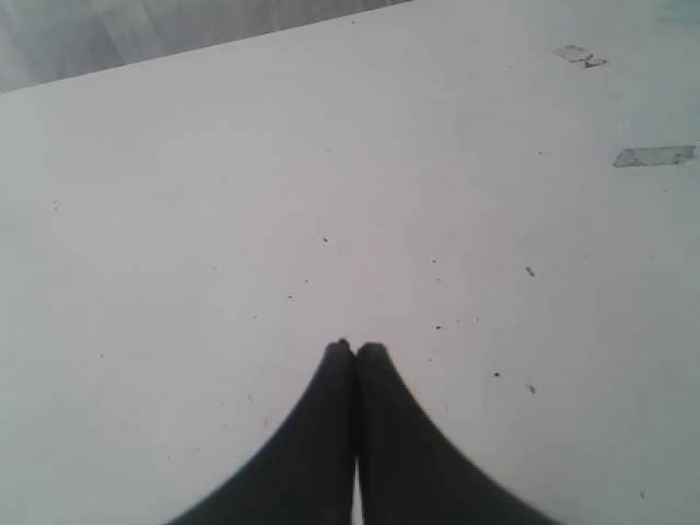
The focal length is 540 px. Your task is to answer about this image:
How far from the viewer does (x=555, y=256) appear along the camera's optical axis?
0.31 m

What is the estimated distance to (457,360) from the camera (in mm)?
264

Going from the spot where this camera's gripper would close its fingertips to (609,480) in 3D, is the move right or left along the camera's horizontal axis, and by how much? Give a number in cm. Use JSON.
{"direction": "right", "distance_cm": 9.9}

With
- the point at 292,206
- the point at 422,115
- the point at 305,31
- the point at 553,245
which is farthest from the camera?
the point at 305,31

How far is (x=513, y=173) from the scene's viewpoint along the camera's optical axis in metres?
0.37

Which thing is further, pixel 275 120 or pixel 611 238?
pixel 275 120

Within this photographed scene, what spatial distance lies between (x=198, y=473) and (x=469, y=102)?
1.152 ft

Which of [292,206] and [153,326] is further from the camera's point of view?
[292,206]

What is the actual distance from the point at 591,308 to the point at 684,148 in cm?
16.0

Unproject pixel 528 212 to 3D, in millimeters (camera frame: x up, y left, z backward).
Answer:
(16, -113, -337)

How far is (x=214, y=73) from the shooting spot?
620 mm

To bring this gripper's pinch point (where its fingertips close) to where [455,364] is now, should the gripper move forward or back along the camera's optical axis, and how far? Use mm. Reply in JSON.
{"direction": "forward", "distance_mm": 143}

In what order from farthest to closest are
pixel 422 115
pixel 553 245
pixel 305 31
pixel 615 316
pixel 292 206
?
pixel 305 31, pixel 422 115, pixel 292 206, pixel 553 245, pixel 615 316

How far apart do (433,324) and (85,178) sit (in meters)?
0.35

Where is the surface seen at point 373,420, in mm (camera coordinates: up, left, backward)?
(-29, -4, -85)

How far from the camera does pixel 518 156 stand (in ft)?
1.26

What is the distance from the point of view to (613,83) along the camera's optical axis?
0.44m

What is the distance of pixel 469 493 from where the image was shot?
0.06 metres

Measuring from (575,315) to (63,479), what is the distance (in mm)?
259

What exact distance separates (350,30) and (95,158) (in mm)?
326

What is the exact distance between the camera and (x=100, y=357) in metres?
0.31

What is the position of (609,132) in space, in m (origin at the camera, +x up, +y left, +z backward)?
(0.075, -0.186, -0.387)

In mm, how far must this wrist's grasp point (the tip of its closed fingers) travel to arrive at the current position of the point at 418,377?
149

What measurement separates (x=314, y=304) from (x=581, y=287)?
5.72 inches

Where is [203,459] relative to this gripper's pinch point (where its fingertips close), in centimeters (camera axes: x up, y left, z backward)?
(-7.0, 6.8, -13.0)

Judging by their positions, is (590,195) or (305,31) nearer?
(590,195)

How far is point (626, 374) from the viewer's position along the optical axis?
24.3cm
